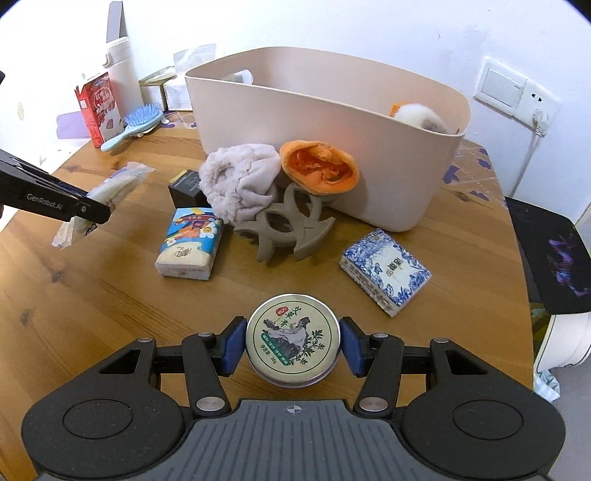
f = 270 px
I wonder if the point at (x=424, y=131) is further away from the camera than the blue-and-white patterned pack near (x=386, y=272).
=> nope
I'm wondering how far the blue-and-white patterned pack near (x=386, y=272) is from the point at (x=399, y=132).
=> 10.0 cm
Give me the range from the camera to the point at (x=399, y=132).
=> 16.6 cm
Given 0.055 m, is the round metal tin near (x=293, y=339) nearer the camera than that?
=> nope
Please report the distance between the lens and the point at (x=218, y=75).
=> 27.5 cm
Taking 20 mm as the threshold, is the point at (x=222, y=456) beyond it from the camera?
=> yep
